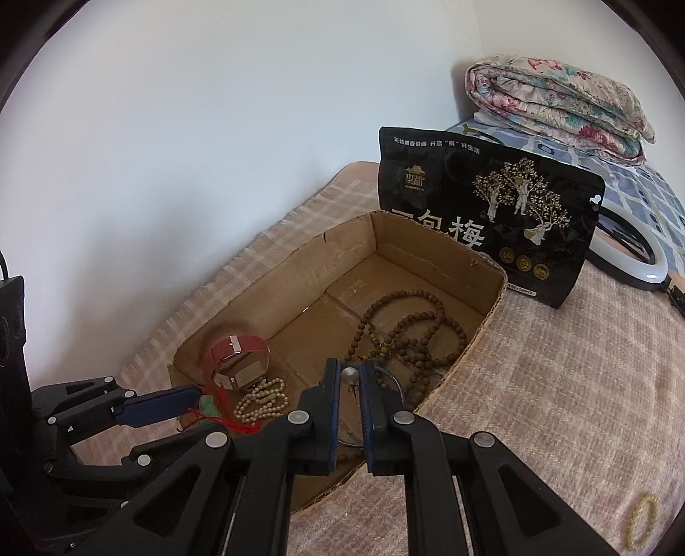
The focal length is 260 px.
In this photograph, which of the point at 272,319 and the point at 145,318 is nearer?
the point at 272,319

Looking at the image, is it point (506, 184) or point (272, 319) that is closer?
point (506, 184)

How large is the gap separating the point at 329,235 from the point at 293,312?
8.7 centimetres

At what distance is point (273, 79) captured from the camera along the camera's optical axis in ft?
0.976

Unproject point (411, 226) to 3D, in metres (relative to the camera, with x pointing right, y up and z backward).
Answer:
(0.065, 0.069, -0.246)

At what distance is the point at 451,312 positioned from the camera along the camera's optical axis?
9.26 inches

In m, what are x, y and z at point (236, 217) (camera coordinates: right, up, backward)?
(-0.170, 0.126, -0.375)

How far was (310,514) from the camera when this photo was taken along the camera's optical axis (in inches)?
5.90

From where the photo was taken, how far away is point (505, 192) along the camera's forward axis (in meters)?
0.190

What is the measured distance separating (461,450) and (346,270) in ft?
0.813

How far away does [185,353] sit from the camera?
0.679 feet

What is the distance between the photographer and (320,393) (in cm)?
9.0

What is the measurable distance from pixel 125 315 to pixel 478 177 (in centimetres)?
47.1

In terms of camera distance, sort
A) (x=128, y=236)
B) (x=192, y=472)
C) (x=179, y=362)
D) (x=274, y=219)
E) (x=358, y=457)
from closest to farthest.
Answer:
(x=192, y=472)
(x=358, y=457)
(x=179, y=362)
(x=128, y=236)
(x=274, y=219)

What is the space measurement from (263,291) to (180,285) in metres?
0.200

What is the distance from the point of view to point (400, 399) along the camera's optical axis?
0.090 metres

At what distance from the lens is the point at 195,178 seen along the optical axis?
0.980 feet

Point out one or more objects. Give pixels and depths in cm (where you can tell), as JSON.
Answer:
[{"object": "open cardboard box", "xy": [428, 252], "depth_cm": 24.8}, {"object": "yellow bead bracelet", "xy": [642, 522]}, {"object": "cream bead string", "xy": [261, 398]}, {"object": "green jade pendant", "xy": [209, 405], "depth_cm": 13.7}, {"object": "black printed pouch", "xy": [484, 214], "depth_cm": 22.3}, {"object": "ring light", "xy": [634, 257]}]
